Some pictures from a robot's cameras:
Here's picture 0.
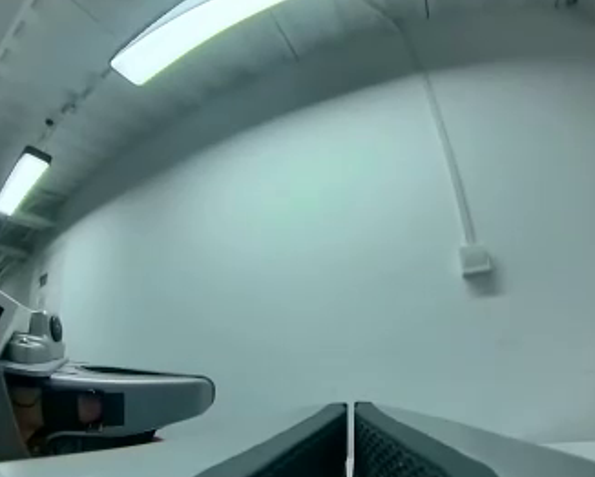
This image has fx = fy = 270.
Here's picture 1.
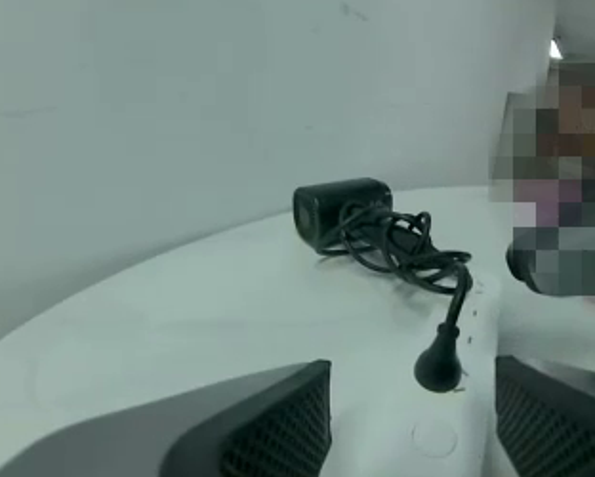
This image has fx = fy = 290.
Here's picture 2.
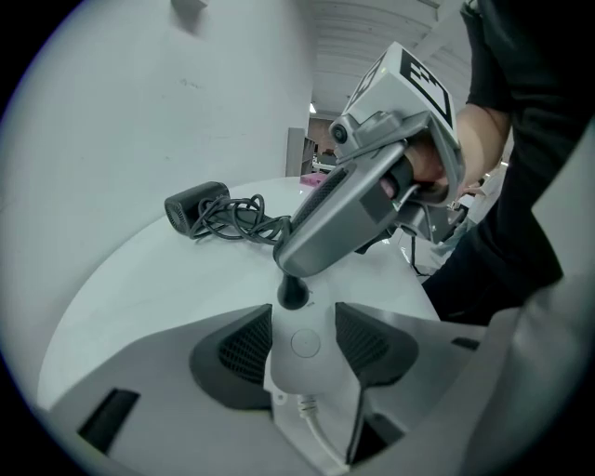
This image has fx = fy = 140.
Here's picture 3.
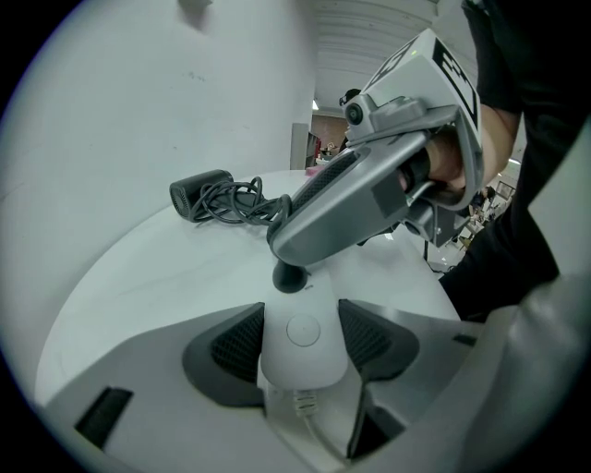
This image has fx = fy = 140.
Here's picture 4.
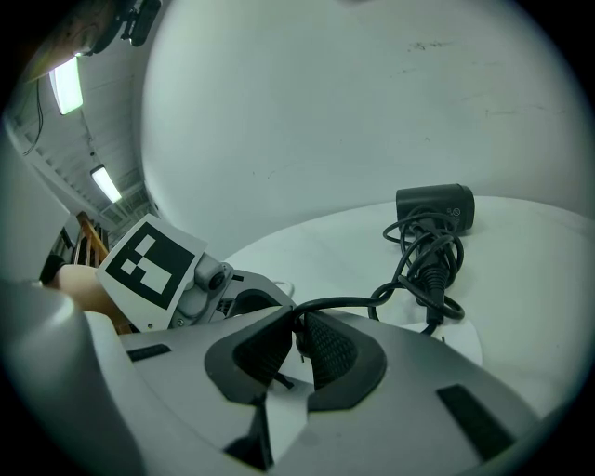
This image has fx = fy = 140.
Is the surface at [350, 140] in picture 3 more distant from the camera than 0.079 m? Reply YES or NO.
YES.

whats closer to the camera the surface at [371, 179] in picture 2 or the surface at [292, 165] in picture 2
The nearer to the camera, of the surface at [371, 179] in picture 2 and the surface at [292, 165] in picture 2, is the surface at [371, 179] in picture 2.

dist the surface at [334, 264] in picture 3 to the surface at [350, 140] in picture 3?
A straight line from the surface at [334, 264] in picture 3 to the surface at [350, 140] in picture 3 would be 0.134 m long.

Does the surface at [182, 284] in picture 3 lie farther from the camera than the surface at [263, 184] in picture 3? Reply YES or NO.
NO.

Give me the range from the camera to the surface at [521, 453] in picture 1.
The camera depth at the surface at [521, 453] in picture 1 is 0.051 m.

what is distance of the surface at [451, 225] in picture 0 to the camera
Measured from the camera, the surface at [451, 225] in picture 0 is 0.814 m away.

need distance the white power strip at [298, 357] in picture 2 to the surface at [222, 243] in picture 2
distance from the white power strip at [298, 357] in picture 2 to the surface at [222, 243] in picture 2 is roughly 0.192 m

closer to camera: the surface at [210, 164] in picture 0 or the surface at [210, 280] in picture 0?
From the camera's viewpoint, the closer of the surface at [210, 164] in picture 0 and the surface at [210, 280] in picture 0 is the surface at [210, 280] in picture 0.

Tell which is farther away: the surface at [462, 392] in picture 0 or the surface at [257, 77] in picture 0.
Between the surface at [462, 392] in picture 0 and the surface at [257, 77] in picture 0, the greater distance from the camera belongs to the surface at [257, 77] in picture 0.

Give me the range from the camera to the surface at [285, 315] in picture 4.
The camera depth at the surface at [285, 315] in picture 4 is 0.092 m.

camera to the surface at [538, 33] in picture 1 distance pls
The camera is separated from the surface at [538, 33] in picture 1 by 0.939 m.

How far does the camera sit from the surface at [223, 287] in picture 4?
From where the picture was taken, the surface at [223, 287] in picture 4 is about 0.123 m away.

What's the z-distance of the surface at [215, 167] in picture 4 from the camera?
The surface at [215, 167] in picture 4 is at a depth of 0.541 m.

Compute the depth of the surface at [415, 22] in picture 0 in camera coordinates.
The surface at [415, 22] in picture 0 appears at a camera distance of 1.145 m.

